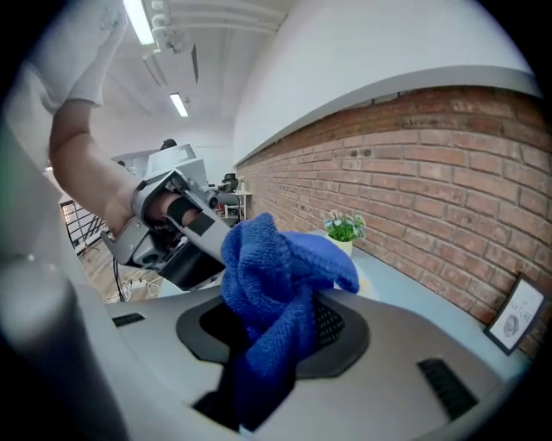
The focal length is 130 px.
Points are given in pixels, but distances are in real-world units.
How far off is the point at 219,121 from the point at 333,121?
15.073 ft

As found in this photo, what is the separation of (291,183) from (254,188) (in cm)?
126.9

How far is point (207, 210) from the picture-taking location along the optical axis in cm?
10.9

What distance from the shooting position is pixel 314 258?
0.089 metres

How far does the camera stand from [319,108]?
0.523 metres

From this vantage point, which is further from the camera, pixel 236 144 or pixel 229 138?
pixel 229 138

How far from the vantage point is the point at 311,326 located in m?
0.072

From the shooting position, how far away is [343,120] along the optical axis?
1.752ft

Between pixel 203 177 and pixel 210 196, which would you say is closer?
pixel 203 177

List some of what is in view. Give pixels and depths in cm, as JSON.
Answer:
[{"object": "cloth", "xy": [280, 283], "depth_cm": 7.7}]

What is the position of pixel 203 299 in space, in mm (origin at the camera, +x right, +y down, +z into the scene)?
(-45, 50, 68)

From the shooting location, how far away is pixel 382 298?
0.285 metres

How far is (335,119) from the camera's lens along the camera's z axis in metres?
0.580

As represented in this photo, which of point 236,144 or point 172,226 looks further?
point 236,144

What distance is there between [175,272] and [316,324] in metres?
0.147

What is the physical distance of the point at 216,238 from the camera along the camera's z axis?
4.04 inches

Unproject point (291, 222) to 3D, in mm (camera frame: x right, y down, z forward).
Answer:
(143, 33, 1145)

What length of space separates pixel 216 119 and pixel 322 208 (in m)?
4.815
